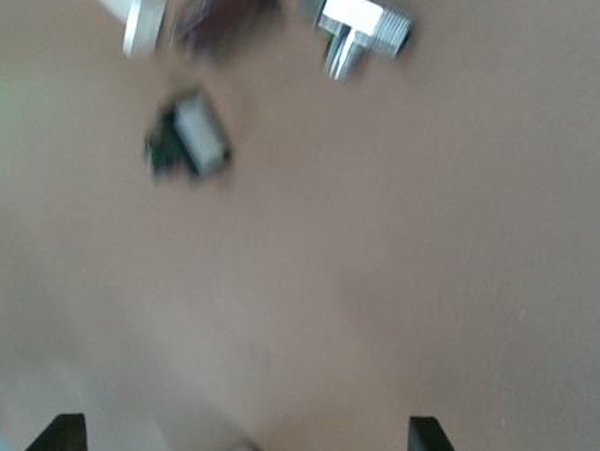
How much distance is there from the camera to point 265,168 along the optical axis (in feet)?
1.165

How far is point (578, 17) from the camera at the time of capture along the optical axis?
249mm

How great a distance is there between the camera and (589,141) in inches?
10.50

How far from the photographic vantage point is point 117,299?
48.4cm

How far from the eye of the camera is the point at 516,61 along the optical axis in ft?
0.876

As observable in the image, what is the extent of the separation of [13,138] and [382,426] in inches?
15.00

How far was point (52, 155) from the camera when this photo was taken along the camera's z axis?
0.443 metres

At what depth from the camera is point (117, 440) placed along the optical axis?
23.15 inches

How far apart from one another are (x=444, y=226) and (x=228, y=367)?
0.230 meters

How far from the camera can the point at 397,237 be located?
33.4 centimetres

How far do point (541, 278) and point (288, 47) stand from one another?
0.192 m

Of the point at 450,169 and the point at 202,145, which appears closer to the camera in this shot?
the point at 450,169

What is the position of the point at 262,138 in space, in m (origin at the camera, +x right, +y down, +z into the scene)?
(-0.024, -0.055, 0.347)

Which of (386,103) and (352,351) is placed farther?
(352,351)

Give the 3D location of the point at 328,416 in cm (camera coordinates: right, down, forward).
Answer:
(2.2, 15.0, 42.5)

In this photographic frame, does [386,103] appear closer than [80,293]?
Yes

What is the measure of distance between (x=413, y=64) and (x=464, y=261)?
116 millimetres

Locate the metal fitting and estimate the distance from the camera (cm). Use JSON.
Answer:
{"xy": [358, 27], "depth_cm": 27.1}
